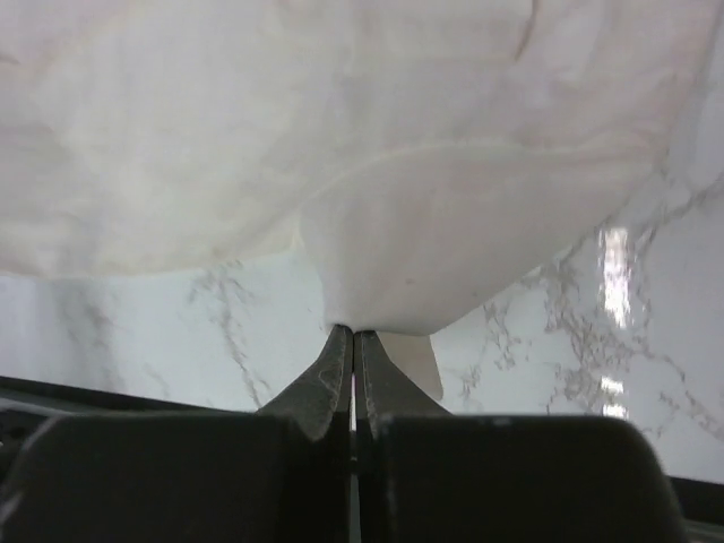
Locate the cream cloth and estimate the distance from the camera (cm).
column 375, row 170, 29.1 centimeters

